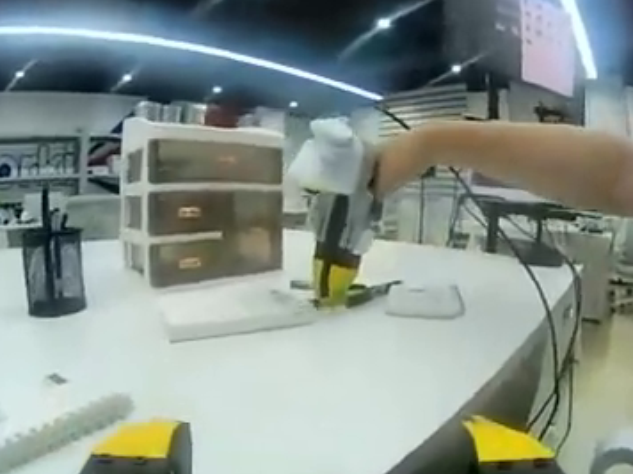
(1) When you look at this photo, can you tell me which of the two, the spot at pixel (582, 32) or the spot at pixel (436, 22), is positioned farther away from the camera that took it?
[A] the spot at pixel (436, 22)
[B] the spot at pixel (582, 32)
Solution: A
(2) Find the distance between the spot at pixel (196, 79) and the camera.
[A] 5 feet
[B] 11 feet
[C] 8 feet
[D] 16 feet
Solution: D
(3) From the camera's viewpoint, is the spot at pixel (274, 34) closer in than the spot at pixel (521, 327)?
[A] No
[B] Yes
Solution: A
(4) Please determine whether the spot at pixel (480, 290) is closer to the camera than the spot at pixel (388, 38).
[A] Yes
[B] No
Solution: A
